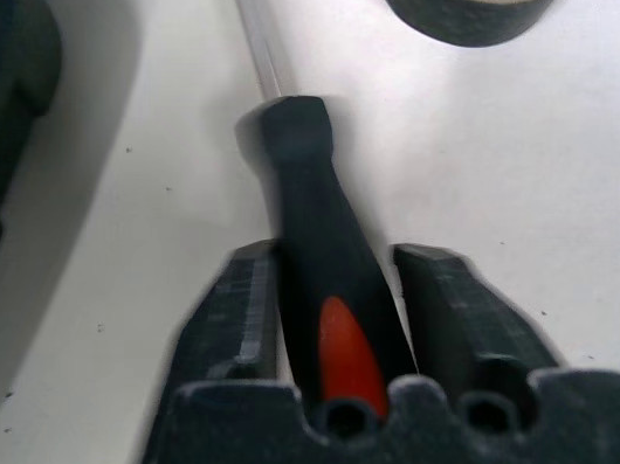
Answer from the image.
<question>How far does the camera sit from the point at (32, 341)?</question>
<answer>10.3cm</answer>
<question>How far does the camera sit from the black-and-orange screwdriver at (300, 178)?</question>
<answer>10.2cm</answer>
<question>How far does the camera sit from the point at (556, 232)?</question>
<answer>11.3cm</answer>
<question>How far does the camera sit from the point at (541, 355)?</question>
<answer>6.4cm</answer>
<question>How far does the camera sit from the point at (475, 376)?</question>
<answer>6.5cm</answer>
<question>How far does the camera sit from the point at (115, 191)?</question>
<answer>11.1cm</answer>
